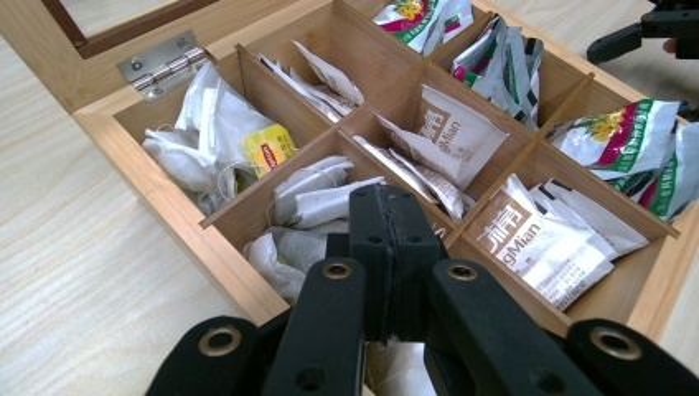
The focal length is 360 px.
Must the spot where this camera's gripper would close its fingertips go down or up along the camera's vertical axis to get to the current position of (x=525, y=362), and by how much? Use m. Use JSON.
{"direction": "down", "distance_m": 0.016}

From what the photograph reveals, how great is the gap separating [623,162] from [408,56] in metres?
0.122

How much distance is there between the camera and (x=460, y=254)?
0.149 meters

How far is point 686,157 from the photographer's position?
0.595ft

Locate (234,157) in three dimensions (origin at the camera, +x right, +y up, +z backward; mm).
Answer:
(-50, 18, -157)

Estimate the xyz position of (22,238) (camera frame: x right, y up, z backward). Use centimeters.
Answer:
(-18.2, -2.2, -19.7)

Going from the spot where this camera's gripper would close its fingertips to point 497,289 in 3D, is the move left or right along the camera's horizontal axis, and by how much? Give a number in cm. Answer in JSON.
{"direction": "right", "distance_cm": 1.9}

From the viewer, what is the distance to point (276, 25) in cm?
19.4

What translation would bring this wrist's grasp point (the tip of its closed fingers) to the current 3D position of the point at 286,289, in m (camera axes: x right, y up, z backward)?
(-0.034, -0.028, -0.024)

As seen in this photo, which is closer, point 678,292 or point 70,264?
point 678,292

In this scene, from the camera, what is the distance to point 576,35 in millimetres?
347

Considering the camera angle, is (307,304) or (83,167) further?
(83,167)

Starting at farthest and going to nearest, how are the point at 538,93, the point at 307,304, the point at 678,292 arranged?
the point at 538,93, the point at 678,292, the point at 307,304

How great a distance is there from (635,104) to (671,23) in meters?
0.166

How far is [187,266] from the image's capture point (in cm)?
19.9

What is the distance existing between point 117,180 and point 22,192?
5.1cm

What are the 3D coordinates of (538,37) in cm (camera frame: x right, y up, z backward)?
(11.4, 9.7, -21.4)

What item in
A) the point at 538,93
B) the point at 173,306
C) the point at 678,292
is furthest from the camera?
the point at 538,93

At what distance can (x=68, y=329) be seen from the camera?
0.178m

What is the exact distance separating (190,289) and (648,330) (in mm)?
208

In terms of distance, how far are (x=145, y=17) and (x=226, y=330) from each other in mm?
161

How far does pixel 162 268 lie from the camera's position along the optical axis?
198 mm

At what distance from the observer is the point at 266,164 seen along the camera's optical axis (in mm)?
165

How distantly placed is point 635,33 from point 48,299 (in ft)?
1.488

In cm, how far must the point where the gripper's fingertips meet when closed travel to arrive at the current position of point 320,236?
5.1

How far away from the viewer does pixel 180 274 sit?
197 millimetres

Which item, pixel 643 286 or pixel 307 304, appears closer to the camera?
pixel 307 304
